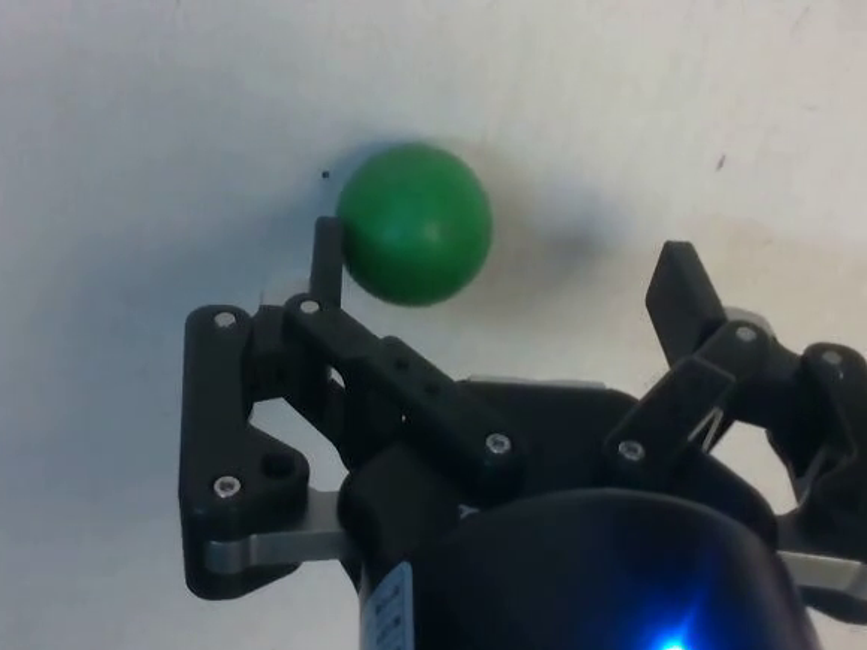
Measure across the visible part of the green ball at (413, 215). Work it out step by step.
Physical size: about 4.3 cm
Edges: (400, 144), (431, 304)
Size in the image = sqrt((431 - 400)^2 + (304 - 144)^2) = 163 px
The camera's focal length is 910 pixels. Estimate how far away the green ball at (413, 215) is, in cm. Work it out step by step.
Distance = focal length * physical size / size in the image = 910 * 4.3 / 163 = 24.0 cm
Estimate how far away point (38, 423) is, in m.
0.339
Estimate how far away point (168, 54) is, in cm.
24.2
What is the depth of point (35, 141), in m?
0.260
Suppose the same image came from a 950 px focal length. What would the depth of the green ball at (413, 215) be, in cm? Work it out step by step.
Distance = focal length * physical size / size in the image = 950 * 4.3 / 163 = 25.1 cm
